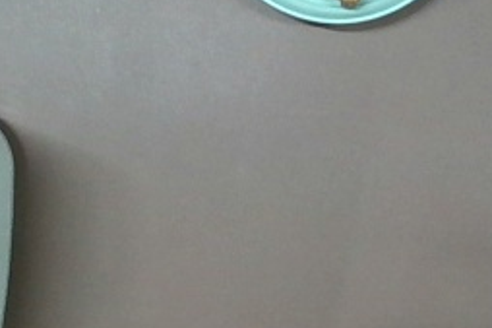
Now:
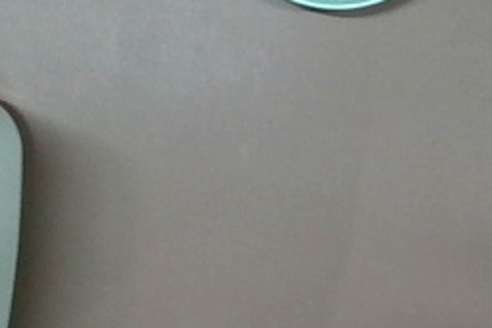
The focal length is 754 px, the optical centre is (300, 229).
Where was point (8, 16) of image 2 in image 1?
[0, 29]
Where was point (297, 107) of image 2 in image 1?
[296, 123]
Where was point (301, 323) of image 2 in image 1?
out of view
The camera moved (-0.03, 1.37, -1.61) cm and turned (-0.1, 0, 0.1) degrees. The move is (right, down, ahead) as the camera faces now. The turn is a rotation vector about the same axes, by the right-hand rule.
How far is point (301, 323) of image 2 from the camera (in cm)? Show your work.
In image 1: out of view, so can't triangulate
Depth by eye ~ 62.8 cm
